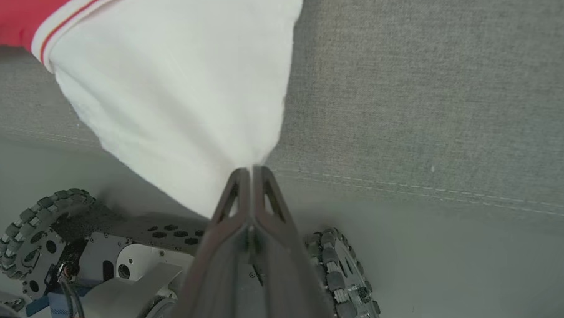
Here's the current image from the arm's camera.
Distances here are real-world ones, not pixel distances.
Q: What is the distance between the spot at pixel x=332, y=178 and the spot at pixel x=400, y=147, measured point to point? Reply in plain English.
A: Somewhere around 0.041m.
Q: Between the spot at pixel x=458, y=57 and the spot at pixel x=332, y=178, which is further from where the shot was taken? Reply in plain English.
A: The spot at pixel x=332, y=178, I'd say.
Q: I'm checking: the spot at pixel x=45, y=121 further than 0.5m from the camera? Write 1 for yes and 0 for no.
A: 0
